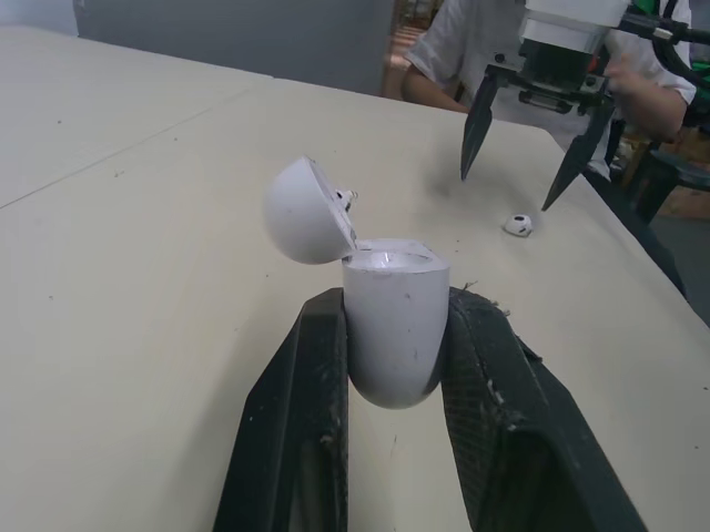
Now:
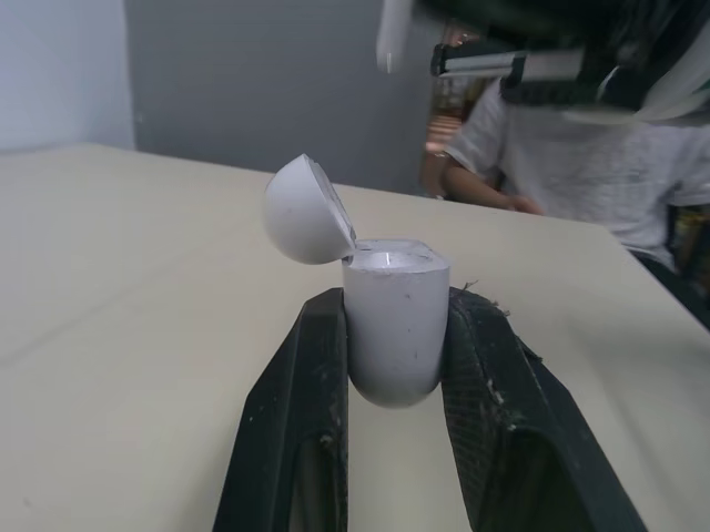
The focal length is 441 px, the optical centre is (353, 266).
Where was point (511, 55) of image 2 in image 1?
out of view
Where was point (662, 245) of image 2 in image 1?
[603, 159]
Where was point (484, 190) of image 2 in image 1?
[443, 99]
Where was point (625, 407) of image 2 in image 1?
[534, 259]
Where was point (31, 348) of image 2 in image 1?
[18, 201]
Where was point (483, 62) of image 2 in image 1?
out of view
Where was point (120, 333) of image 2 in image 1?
[99, 192]
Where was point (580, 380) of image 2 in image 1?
[502, 240]
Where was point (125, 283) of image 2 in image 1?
[97, 154]
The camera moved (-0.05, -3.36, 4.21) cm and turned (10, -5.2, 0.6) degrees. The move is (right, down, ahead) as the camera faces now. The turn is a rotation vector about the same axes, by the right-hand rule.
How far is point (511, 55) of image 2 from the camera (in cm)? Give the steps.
In image 1: out of view, so can't triangulate
Estimated depth ≈ 13.0 cm
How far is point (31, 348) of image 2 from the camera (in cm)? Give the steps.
In image 1: (18, 201)
Lens distortion: small
With the camera's turn undone = (18, 201) rotated by (-10, 5.2, -0.6) degrees = (80, 283)
Disparity in y = 283 - 348 = -65 px
Pixels from centre = 283 - 266 = 17 px
Depth = (focal length * move down - pixels from centre * move ahead) / disparity = (441 * (-3.36) - 17 * 4.21) / (-65) = (-1481.76 - 71.57) / (-65) = -1553.33 / (-65) = 23.9 cm
